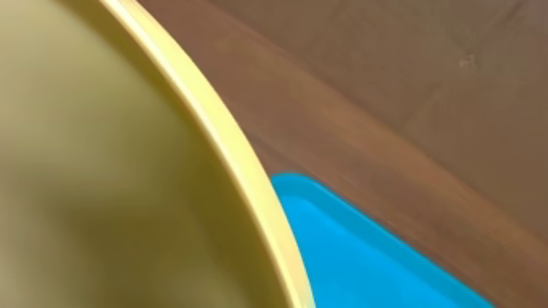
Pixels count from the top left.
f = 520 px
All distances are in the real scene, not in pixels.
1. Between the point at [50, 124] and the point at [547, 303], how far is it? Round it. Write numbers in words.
Twenty-five inches
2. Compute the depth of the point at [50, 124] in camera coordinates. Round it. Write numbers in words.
Four inches
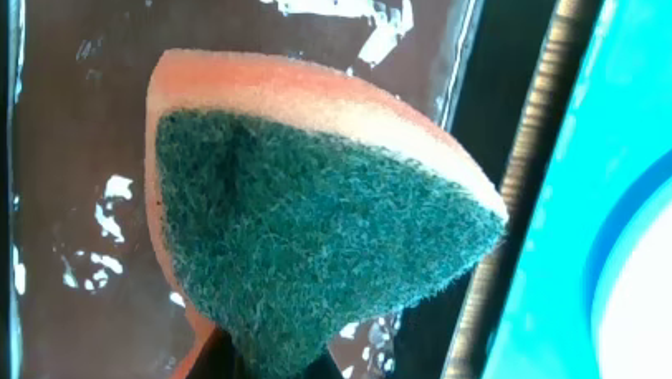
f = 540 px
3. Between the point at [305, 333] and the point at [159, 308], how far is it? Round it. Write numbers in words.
Seven inches
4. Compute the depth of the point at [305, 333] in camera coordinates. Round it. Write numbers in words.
Three inches
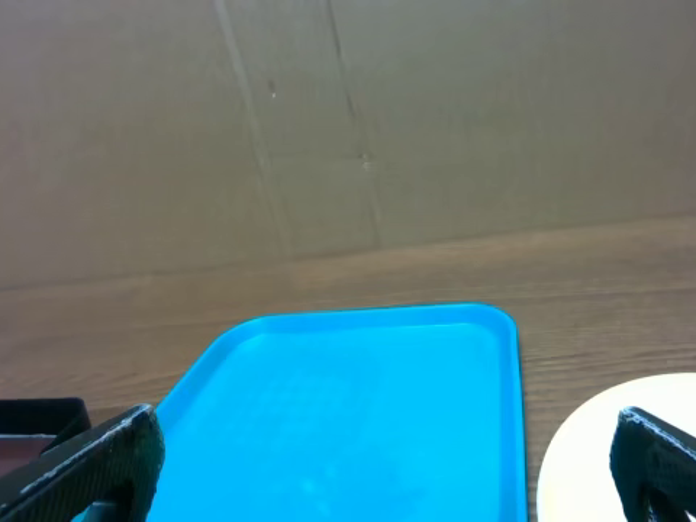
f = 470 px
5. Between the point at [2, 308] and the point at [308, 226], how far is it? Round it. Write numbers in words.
Twenty-one inches
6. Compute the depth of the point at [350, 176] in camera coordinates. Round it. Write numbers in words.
Twenty-five inches
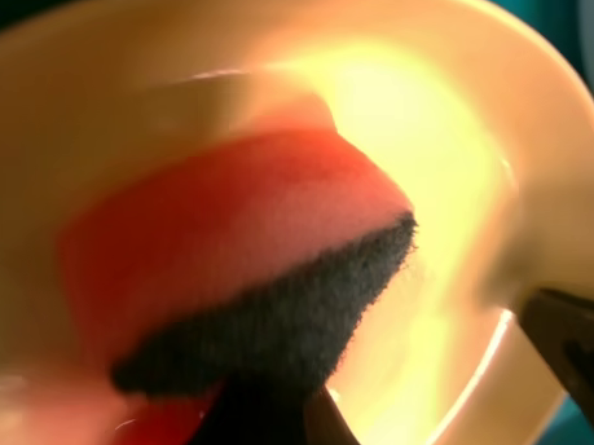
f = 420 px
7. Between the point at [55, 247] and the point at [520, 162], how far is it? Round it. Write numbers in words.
Four inches
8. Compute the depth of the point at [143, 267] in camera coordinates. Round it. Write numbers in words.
Three inches
